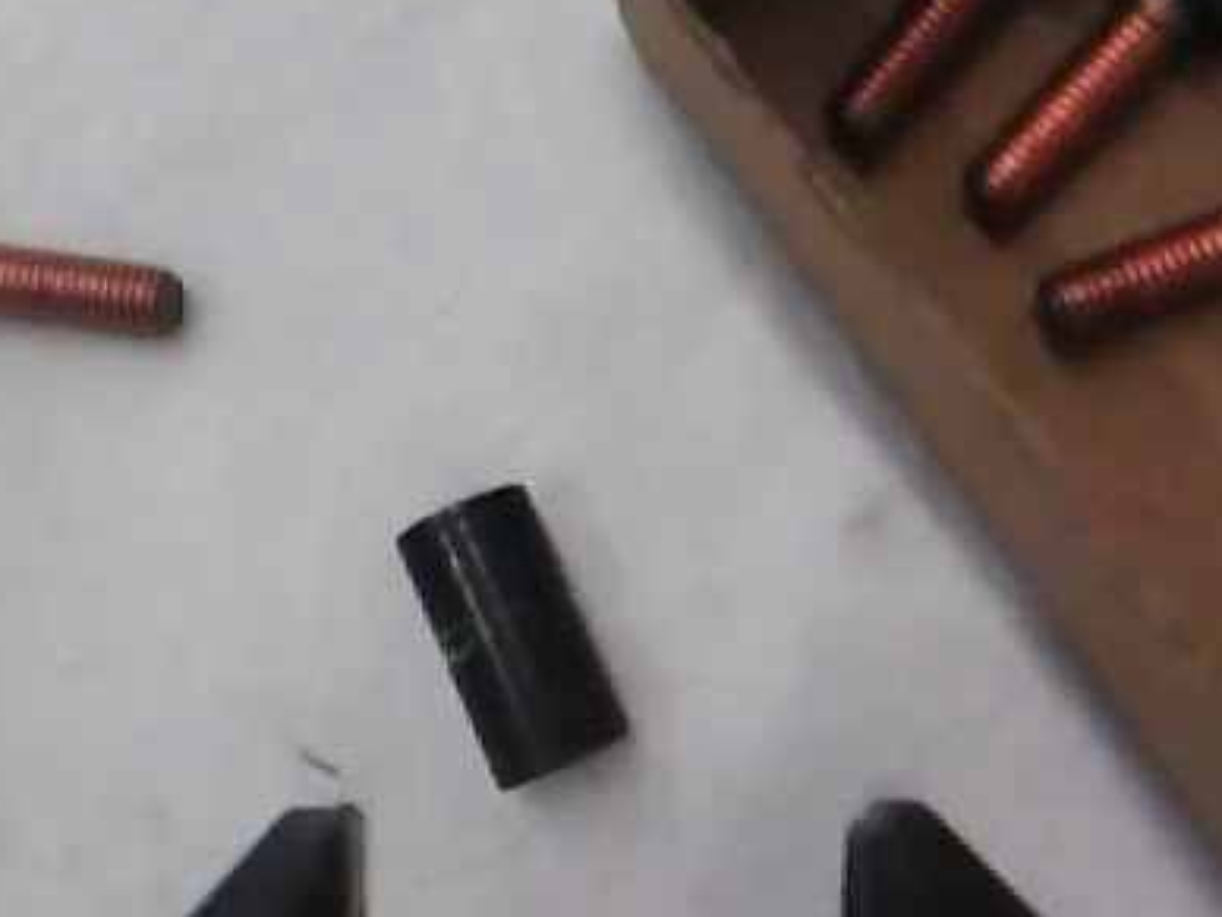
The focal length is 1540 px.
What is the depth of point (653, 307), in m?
0.205
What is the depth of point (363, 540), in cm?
20.6
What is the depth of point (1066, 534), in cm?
16.0
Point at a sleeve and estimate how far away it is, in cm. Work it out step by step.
Position in the image: (514, 644)
Edges: (457, 501), (568, 766)
Span in pixels = sqrt((568 - 457)^2 + (766 - 501)^2) = 287 px
True span: about 3.5 cm
Distance from the camera = focal length * true span / span in pixels = 1540 * 3.5 / 287 = 18.8 cm
